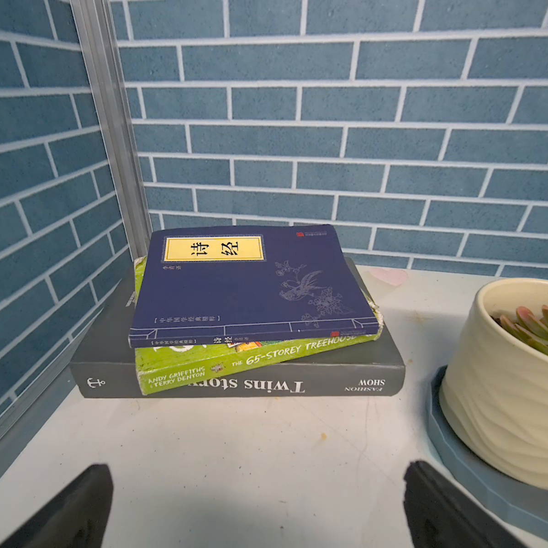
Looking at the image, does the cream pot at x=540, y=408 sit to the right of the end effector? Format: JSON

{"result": true}

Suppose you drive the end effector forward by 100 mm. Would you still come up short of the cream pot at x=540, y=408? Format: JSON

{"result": false}

